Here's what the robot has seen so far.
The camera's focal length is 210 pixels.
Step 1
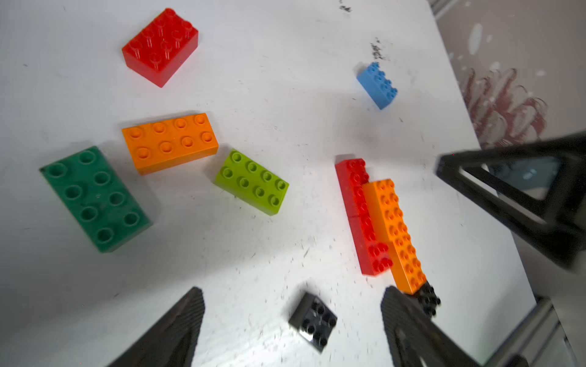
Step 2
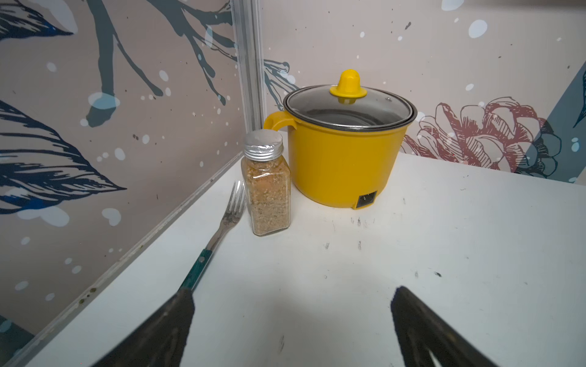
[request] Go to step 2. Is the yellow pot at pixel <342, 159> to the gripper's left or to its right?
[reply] Right
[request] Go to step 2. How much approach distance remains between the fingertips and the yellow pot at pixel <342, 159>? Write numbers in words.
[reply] Sixteen centimetres
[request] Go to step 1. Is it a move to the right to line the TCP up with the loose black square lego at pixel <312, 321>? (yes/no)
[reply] Yes
